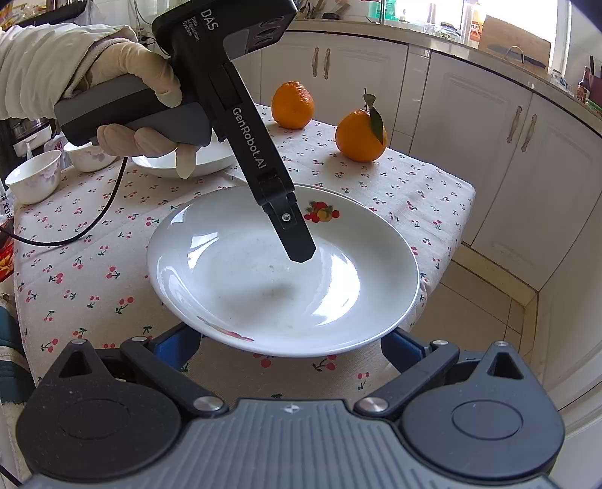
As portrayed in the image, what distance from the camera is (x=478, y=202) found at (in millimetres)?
882

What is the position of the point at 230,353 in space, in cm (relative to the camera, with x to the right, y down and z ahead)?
(-4.1, 6.3, 17.7)

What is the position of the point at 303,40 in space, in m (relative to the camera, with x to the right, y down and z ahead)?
(0.052, -0.975, 0.971)

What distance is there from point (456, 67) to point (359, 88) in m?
0.420

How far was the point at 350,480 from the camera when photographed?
1.41 inches

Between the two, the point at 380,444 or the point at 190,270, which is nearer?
the point at 380,444

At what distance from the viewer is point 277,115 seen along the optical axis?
1.580 feet

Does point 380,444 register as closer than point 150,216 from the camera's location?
Yes

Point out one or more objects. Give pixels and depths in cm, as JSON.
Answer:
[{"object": "cherry-print tablecloth", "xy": [95, 286], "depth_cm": 20.6}]

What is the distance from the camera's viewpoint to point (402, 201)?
33.0 centimetres

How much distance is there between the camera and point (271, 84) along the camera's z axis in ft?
4.032

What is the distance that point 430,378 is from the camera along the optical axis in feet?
0.219

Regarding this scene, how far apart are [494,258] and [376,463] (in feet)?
3.968

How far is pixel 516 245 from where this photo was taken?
83.5cm

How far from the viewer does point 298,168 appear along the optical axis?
37.9 centimetres

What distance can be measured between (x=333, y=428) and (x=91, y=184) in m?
0.446

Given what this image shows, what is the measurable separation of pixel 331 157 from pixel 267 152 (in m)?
0.317

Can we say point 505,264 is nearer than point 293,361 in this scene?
No
